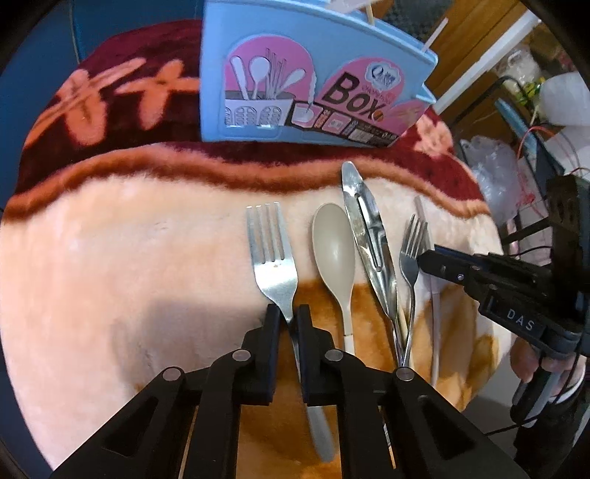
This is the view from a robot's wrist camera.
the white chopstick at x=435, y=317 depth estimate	15.5cm
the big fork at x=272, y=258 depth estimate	12.8cm
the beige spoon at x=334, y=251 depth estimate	13.6cm
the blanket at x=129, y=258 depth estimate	10.6cm
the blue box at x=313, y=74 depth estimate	10.2cm
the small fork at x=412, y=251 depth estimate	16.1cm
